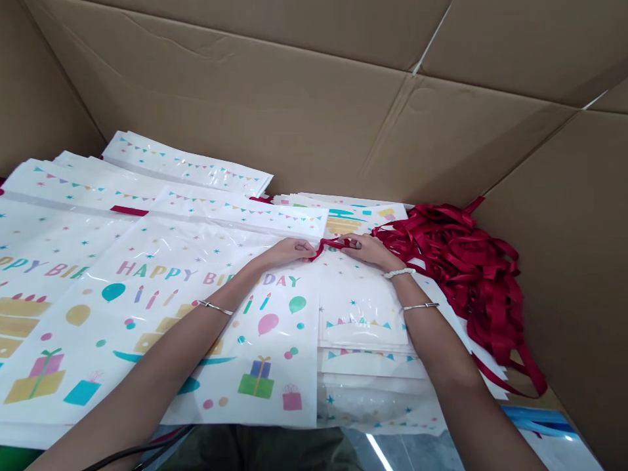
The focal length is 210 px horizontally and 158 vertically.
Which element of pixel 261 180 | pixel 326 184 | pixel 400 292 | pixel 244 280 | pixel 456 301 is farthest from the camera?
pixel 326 184

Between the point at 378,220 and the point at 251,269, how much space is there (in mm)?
427

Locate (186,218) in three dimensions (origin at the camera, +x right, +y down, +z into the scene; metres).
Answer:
(-0.273, -0.050, 0.437)

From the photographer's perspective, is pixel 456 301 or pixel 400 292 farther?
pixel 456 301

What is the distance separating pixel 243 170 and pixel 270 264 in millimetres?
352

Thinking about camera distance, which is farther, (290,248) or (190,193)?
(190,193)

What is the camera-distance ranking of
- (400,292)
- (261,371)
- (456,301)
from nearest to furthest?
(261,371), (400,292), (456,301)

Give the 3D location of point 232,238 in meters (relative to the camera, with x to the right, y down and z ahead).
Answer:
(-0.176, 0.009, 0.440)

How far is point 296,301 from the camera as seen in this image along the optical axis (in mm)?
343

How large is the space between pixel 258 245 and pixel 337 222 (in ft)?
0.838

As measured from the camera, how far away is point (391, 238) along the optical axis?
55.5 centimetres

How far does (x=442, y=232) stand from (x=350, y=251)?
0.915 feet

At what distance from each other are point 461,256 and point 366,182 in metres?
0.361

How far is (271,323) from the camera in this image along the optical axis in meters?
0.310

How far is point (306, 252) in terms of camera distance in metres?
0.417

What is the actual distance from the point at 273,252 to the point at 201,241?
158mm

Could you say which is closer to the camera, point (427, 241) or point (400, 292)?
point (400, 292)

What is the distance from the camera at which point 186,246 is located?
1.332 feet

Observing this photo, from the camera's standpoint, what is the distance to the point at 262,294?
0.350 metres

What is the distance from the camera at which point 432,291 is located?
437mm

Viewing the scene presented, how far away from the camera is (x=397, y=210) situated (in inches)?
25.51

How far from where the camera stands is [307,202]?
64.7 cm

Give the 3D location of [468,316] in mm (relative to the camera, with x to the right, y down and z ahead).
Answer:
(314, 218, 419)
